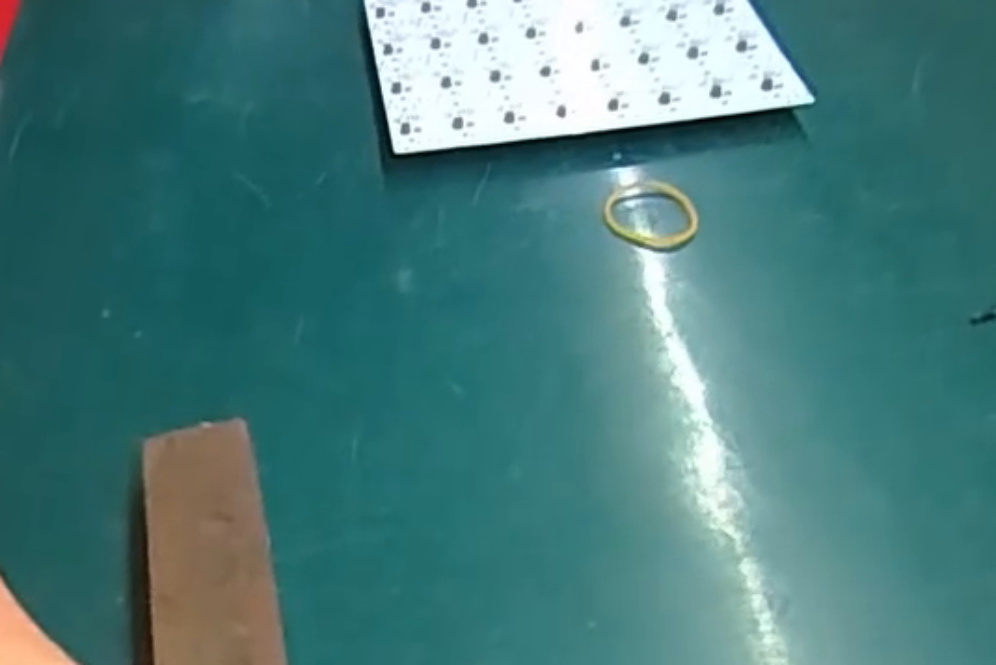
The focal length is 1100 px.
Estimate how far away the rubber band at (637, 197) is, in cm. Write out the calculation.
Opposite edges: (602, 215), (699, 215)
True span ≈ 3.6 cm
Apparent span = 699 − 602 = 97 px
Distance from the camera = focal length × true span / apparent span = 1100 × 3.6 / 97 = 40.8 cm
